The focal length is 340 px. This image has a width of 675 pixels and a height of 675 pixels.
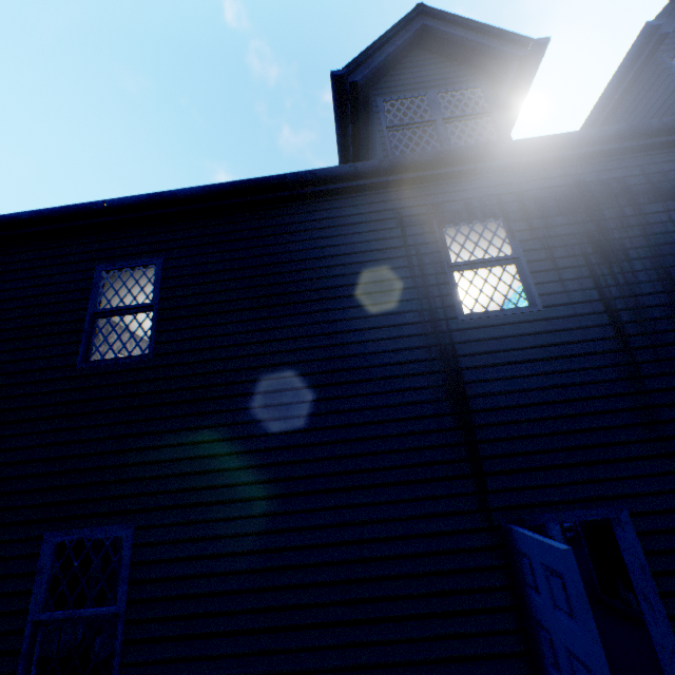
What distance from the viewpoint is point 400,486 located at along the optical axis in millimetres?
3621

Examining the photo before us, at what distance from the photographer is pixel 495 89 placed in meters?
6.25

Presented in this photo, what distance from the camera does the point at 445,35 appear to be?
592cm

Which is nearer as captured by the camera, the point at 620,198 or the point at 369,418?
the point at 369,418

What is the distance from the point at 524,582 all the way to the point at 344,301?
3.48 m

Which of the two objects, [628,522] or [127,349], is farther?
[127,349]

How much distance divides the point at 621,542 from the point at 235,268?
548 cm

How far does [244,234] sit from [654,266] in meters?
5.51

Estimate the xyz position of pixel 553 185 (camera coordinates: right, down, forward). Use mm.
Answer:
(3118, -2203, 4879)

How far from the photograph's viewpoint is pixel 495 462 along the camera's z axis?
3629mm

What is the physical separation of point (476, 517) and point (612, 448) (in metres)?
1.64

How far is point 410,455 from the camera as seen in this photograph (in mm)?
3727

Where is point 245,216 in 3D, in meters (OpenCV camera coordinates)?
(-1.41, -1.84, 5.15)

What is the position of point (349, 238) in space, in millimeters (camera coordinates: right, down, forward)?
(174, -1413, 4836)

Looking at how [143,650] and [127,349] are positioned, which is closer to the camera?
[143,650]

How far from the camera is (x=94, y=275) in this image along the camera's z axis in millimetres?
4965

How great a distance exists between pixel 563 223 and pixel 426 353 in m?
2.73

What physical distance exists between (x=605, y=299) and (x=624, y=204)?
1.58 metres

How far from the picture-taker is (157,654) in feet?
10.7

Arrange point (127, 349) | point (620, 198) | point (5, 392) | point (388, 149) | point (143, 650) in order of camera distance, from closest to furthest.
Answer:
point (143, 650) < point (5, 392) < point (620, 198) < point (388, 149) < point (127, 349)

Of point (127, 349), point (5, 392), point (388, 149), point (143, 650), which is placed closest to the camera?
point (143, 650)

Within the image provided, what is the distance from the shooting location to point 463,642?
122 inches

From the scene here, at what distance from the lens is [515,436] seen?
3707 mm
